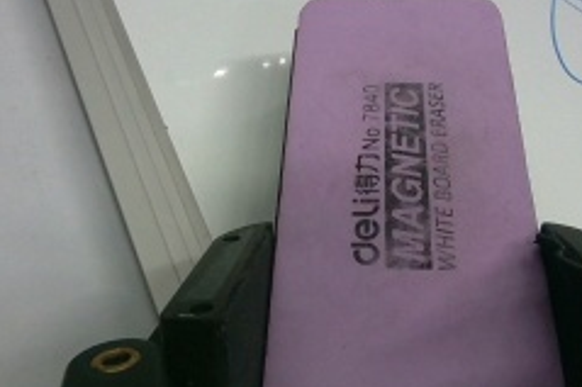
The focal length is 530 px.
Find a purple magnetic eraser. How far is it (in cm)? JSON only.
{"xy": [415, 380], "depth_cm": 8.1}
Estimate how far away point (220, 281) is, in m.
0.07
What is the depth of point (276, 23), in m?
0.17
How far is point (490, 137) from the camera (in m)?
0.10
